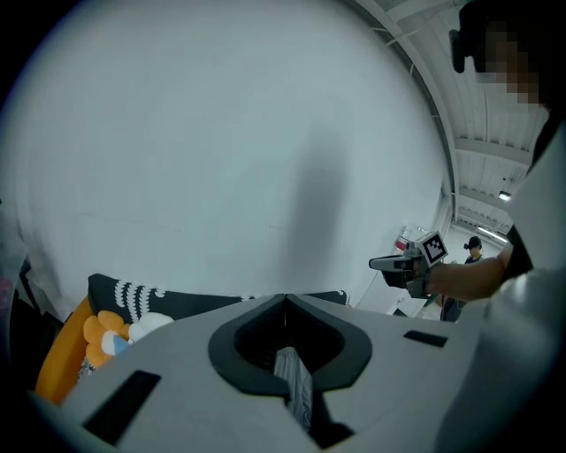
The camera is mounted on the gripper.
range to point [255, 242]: 0.54m
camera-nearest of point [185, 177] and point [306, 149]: point [185, 177]
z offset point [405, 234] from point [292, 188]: 0.39m
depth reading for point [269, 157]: 0.45m
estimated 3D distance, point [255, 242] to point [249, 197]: 0.18m
